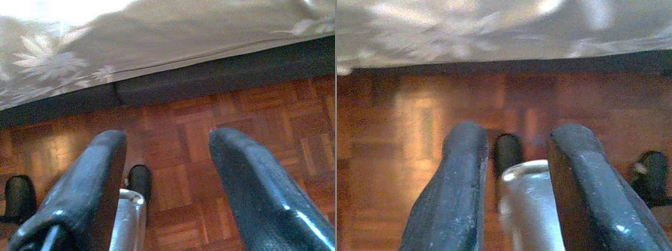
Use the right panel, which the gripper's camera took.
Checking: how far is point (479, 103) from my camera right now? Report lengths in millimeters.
666
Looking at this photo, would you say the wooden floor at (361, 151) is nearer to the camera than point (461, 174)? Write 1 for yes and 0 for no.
0
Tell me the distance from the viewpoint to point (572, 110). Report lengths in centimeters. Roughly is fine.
68
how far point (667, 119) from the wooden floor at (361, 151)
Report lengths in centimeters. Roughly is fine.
77
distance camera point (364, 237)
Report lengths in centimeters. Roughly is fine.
70
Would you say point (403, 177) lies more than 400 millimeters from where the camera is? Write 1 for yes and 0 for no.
1
